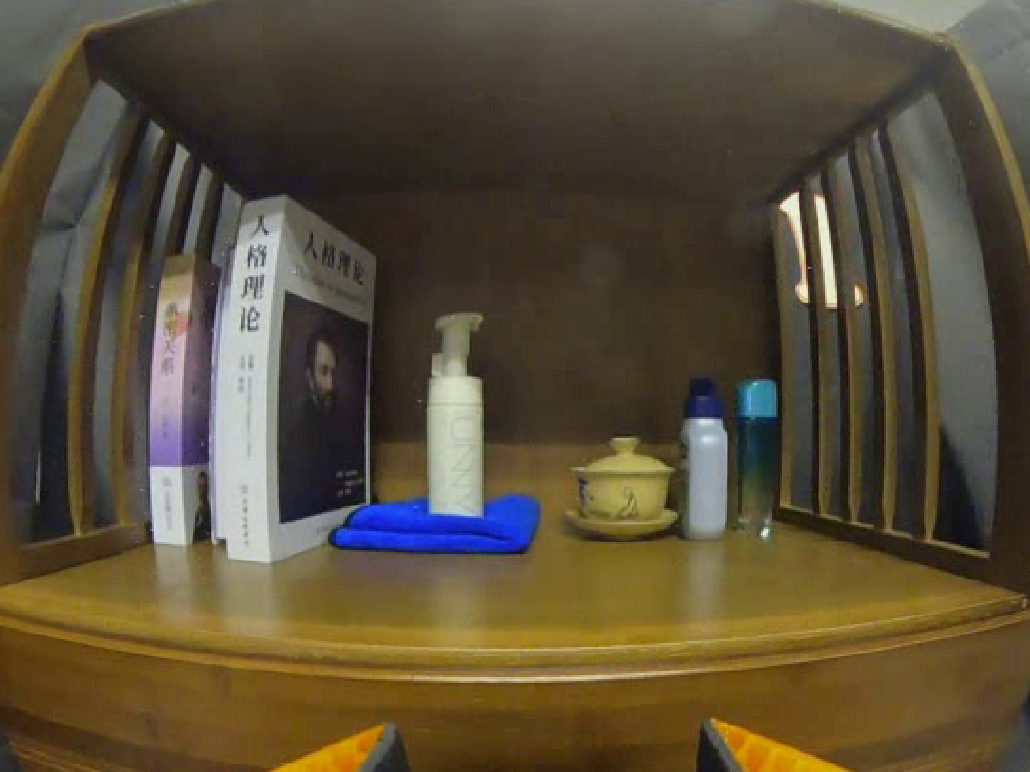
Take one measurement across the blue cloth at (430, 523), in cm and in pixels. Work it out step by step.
Physical span ≈ 13.6 cm
Endpoints: (346, 523), (537, 523)
Apparent span = 537 - 346 = 191 px
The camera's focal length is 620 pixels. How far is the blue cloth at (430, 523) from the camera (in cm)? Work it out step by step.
Depth = focal length · physical span / apparent span = 620 · 13.6 / 191 = 44.1 cm
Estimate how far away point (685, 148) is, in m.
0.45
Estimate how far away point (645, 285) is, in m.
0.58
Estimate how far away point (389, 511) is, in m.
0.43
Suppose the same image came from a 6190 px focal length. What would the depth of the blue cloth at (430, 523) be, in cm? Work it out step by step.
Depth = focal length · physical span / apparent span = 6190 · 13.6 / 191 = 440.8 cm
